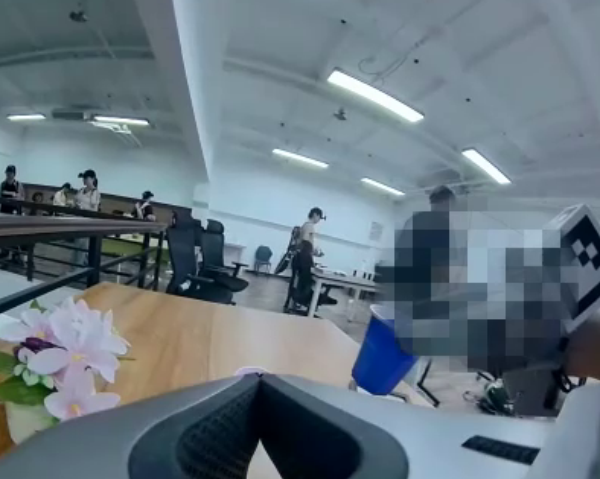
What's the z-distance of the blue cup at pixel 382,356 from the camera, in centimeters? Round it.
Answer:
It's roughly 20 cm from the lens.
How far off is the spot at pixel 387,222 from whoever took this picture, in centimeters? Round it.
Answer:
The depth is 678 cm.
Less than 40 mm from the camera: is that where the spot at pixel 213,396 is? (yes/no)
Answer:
No.
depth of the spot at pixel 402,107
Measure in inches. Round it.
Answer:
Its depth is about 97 in.
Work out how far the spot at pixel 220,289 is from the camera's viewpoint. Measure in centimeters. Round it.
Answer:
Roughly 219 cm.
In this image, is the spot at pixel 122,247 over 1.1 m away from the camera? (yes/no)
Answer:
Yes.
